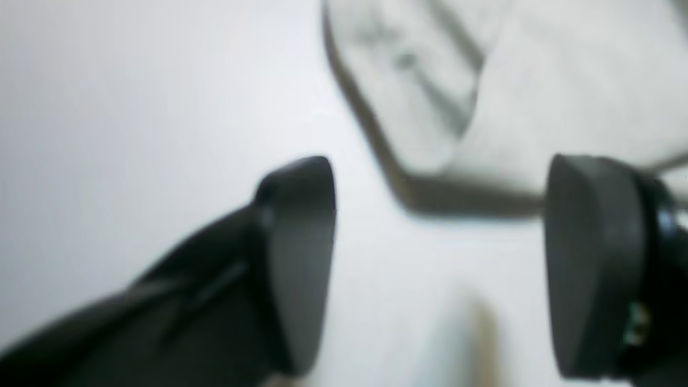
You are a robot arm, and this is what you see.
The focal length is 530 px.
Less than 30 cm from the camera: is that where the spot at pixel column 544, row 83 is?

Yes.

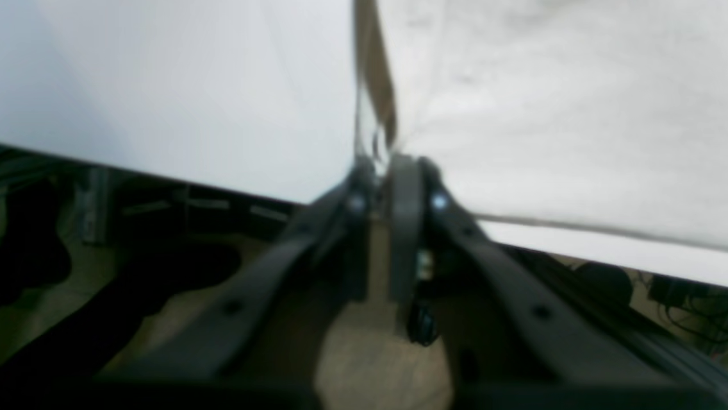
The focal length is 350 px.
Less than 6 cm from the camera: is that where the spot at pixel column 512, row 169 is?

No.

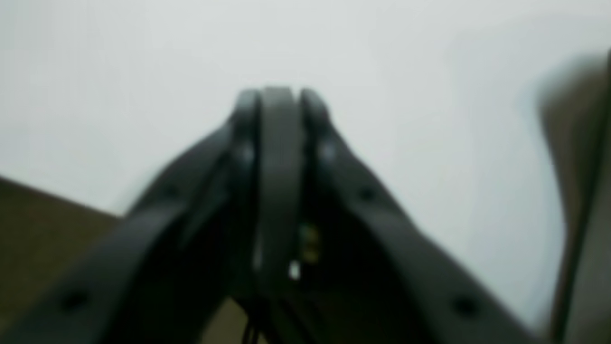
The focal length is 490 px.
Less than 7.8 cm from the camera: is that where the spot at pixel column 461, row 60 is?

No.

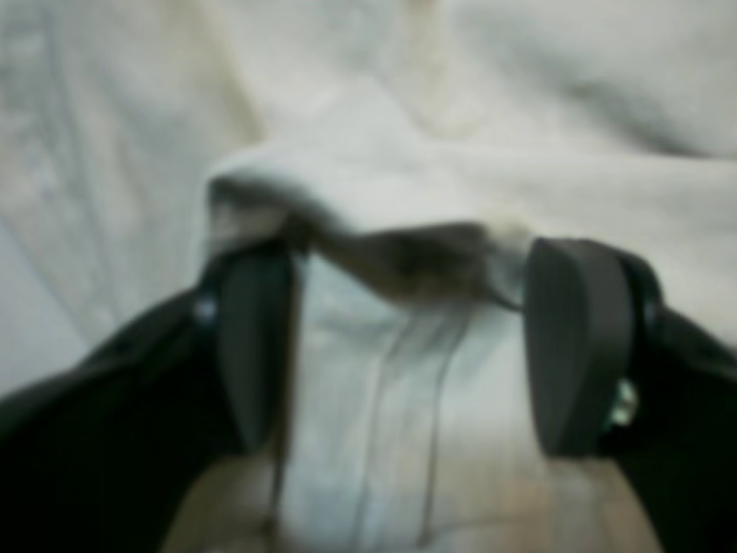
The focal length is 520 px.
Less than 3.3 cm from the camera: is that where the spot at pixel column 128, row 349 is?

No.

